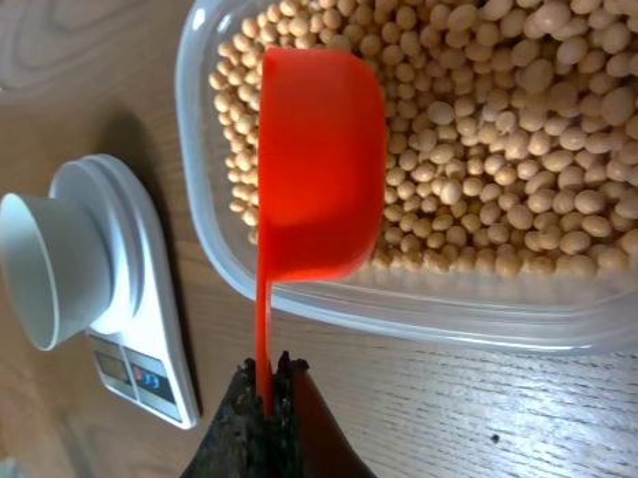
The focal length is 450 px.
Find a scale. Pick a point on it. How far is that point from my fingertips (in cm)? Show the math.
Where the fingertips would meet: at (257, 407), depth: about 9.5 cm
Scale: at (133, 336), depth: about 35.8 cm
Forward = object depth - fingertip depth = 35.8 - 9.5 = 26.3 cm
Right of the fingertips: about -10.1 cm
Down from the fingertips: about 3.9 cm
Distance = sqrt(forward^2 + right^2 + down^2) = sqrt(26.3^2 + (-10.1)^2 + 3.9^2) = 28.4 cm
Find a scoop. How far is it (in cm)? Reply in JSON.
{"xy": [322, 104], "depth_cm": 9.6}
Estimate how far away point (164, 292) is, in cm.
32.3
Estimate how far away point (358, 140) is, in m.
0.096
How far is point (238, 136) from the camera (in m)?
0.171
